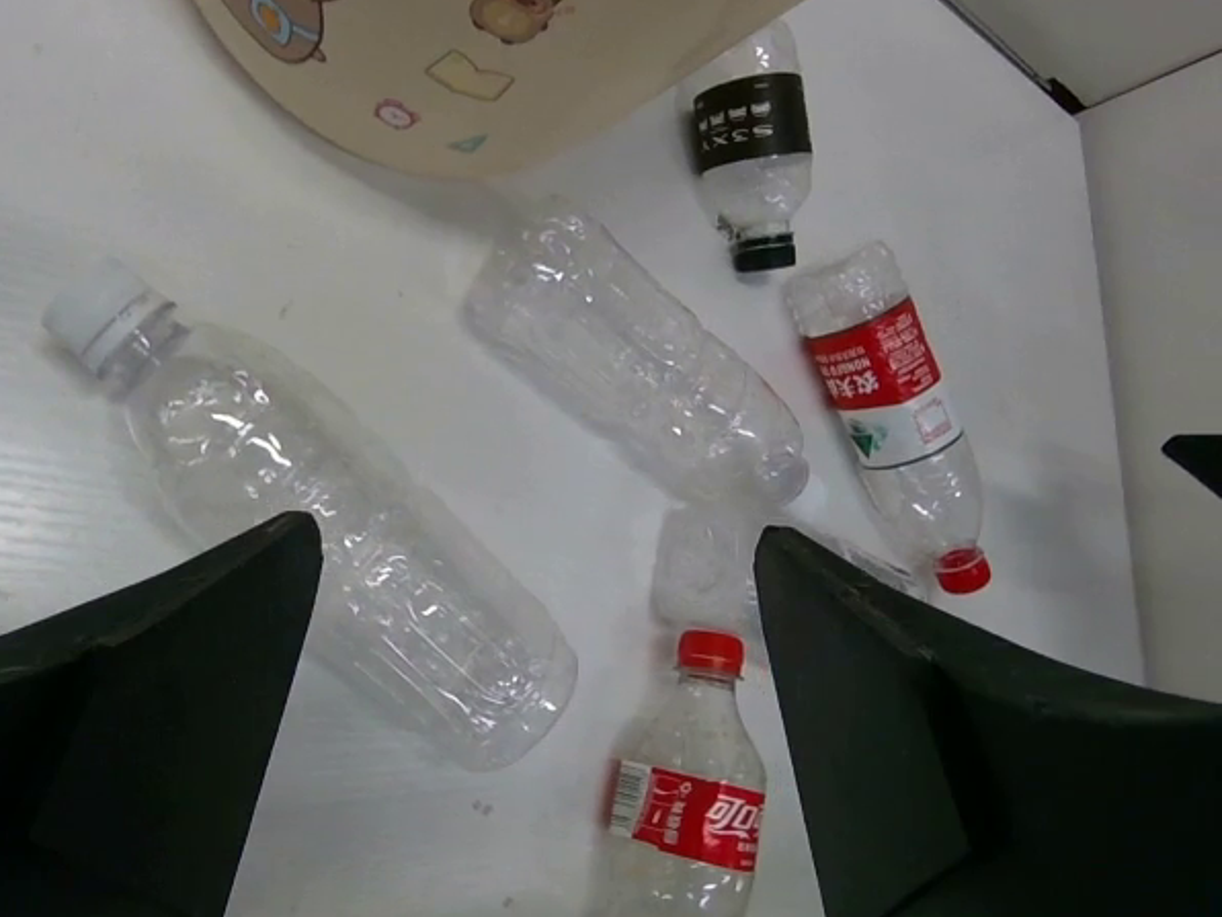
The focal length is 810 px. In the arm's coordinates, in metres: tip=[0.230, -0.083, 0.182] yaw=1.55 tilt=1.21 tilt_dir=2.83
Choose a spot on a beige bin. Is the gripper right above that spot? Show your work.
Beige bin: pixel (439, 58)
Spot straight below the gripper: (256, 577)
Error right in the picture: about 0.019 m
Error up in the picture: about 0.165 m
Picture right, in the arm's axes = (cos(yaw), sin(yaw)) = (cos(1.55), sin(1.55)) = (0.021, 1.000)
Picture up, in the arm's axes = (-sin(yaw), cos(yaw)) = (-1.000, 0.021)
Move = error right * picture right + error up * picture up = 0.019 * (0.021, 1.000) + 0.165 * (-1.000, 0.021) = (-0.165, 0.022) m
Target = tip + move = (0.230, -0.083) + (-0.165, 0.022) = (0.065, -0.061) m
Length of the move = sqrt((-0.165)^2 + 0.022^2) = 0.166 m
Lined up (within 0.02 m)? 0.166 >= 0.02, so no
